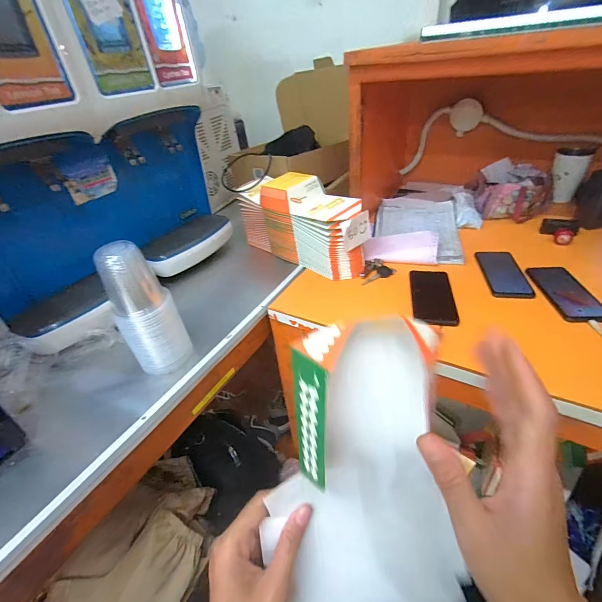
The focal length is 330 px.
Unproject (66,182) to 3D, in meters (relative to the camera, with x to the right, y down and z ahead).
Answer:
(-0.428, -0.216, 0.610)

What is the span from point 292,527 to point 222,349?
37.7cm

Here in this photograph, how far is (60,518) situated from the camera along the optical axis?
40.9cm

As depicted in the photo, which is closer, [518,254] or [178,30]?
[178,30]

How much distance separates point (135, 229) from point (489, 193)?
88.4 centimetres

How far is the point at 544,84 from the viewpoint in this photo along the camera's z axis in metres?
0.801

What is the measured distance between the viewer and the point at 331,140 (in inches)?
42.60

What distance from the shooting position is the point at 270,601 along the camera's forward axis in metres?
0.231

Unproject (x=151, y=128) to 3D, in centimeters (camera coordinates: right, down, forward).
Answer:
(-31.5, -36.3, 70.1)

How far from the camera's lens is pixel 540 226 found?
33.33 inches

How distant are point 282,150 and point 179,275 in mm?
434

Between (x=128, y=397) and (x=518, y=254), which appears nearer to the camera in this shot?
(x=128, y=397)

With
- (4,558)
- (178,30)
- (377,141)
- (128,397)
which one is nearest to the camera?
(4,558)

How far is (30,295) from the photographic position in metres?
0.610

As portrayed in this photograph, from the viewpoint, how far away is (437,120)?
990 millimetres

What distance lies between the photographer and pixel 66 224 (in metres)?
0.635

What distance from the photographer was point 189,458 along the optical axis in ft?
2.580

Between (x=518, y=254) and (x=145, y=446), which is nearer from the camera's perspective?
(x=145, y=446)

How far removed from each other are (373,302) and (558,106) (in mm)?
688

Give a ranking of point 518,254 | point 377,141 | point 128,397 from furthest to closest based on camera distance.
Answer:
1. point 377,141
2. point 518,254
3. point 128,397

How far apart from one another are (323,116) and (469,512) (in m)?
1.115

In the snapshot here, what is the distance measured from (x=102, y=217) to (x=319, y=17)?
902 mm

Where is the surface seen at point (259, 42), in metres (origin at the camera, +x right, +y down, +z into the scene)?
(-0.136, -0.851, 1.098)
